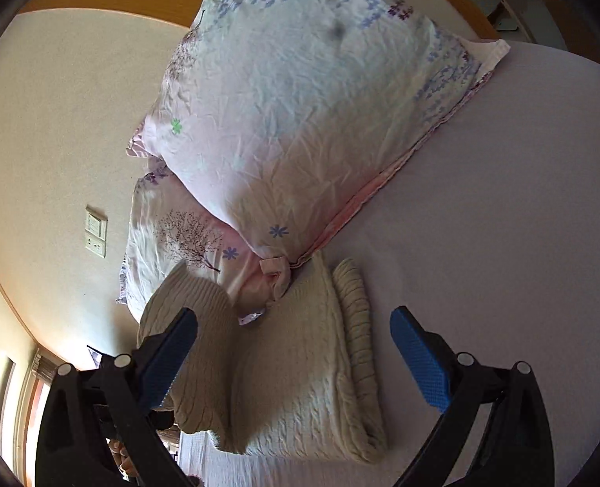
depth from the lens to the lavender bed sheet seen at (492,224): 0.132 metres.
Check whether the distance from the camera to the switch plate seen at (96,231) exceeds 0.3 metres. Yes.
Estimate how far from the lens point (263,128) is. 0.228 metres.
